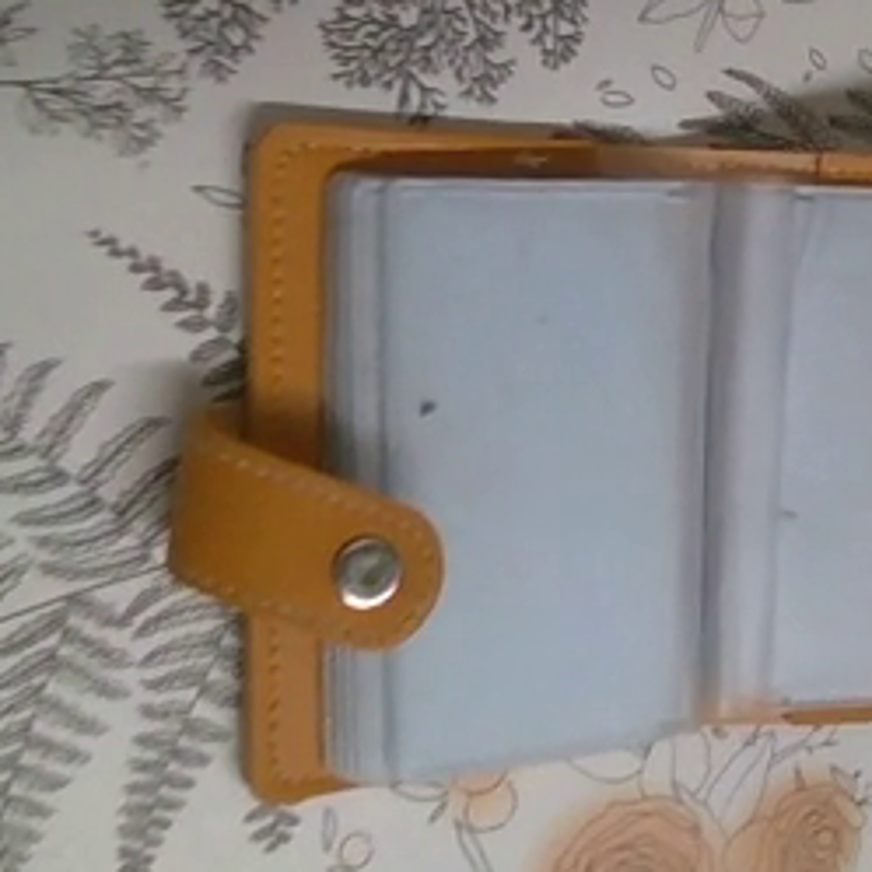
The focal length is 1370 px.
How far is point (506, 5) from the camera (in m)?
0.222
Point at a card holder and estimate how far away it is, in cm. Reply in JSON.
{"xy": [807, 428], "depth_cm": 24.4}
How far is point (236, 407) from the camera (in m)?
0.204
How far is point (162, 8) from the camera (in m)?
0.196
